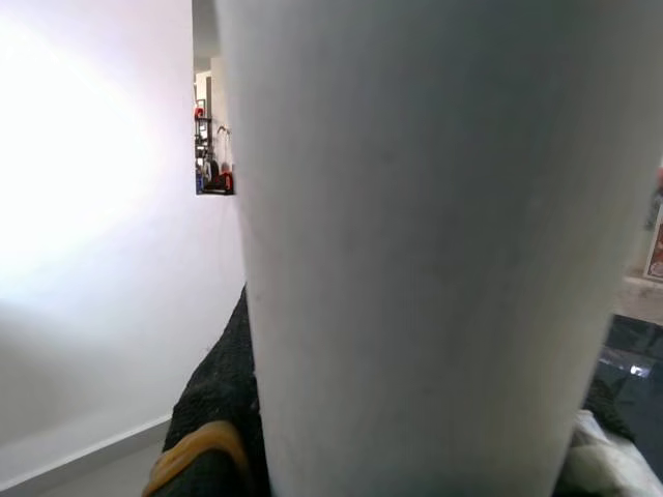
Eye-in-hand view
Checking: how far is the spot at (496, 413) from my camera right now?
5.4 centimetres
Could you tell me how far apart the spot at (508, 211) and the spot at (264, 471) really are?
5.2 centimetres
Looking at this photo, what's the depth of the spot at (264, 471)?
6.5 centimetres
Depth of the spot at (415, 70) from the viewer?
4.0 centimetres
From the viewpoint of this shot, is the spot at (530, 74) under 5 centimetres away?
yes
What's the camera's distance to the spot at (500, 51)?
3.9 centimetres
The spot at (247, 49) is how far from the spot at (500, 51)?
2.8 centimetres
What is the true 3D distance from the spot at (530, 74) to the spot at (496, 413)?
4.1 centimetres
